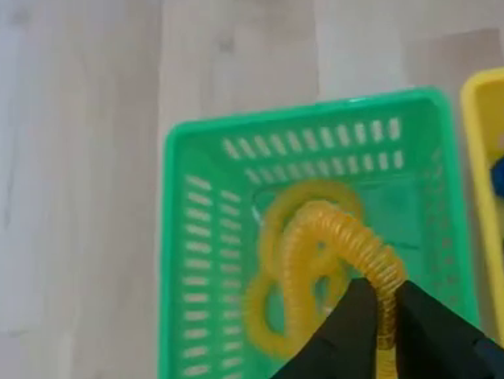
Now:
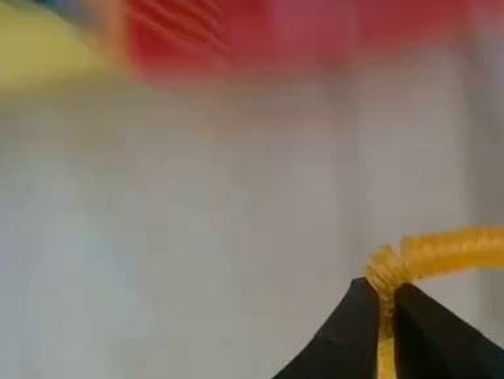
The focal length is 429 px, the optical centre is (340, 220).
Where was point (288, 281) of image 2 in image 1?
out of view
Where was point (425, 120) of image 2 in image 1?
out of view
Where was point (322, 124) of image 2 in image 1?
out of view
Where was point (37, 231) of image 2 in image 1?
out of view
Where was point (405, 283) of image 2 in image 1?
on the gripper
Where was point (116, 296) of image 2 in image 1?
out of view
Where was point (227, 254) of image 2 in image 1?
out of view
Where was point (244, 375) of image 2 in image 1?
out of view
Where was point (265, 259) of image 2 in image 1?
out of view
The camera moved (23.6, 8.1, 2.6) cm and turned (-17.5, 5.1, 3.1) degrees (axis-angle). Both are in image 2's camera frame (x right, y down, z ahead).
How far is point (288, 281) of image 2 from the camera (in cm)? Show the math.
Same point in image 1: out of view, so can't triangulate
Estimated depth ~ 17.2 cm
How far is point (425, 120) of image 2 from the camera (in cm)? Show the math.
Same point in image 1: out of view, so can't triangulate
Estimated depth ~ 15.9 cm
